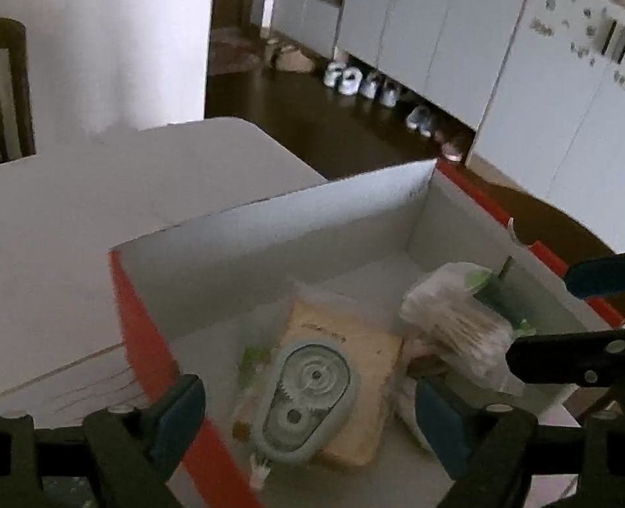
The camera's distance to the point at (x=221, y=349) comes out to 36.0 cm.
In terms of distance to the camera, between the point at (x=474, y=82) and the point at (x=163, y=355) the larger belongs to the point at (x=474, y=82).
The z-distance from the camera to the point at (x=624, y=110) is 147.9 cm.
